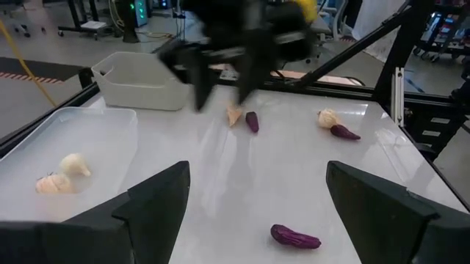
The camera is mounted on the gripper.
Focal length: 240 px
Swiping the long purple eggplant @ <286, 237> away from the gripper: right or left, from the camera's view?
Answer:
Right.
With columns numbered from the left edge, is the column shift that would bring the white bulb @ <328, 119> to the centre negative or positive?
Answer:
Negative.
